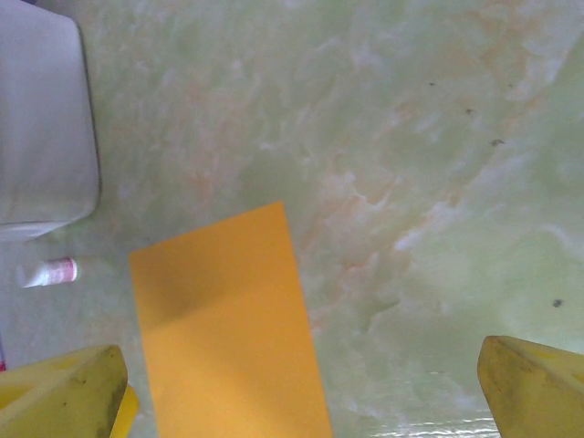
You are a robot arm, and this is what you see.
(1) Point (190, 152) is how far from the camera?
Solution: 280 mm
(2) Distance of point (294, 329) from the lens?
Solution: 227 mm
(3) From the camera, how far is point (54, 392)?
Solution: 69 mm
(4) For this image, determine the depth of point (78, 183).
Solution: 351 mm
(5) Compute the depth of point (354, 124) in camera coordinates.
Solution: 196 mm
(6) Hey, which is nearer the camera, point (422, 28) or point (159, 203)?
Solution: point (422, 28)
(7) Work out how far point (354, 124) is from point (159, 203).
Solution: 191 mm
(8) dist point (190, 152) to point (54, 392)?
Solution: 231 mm
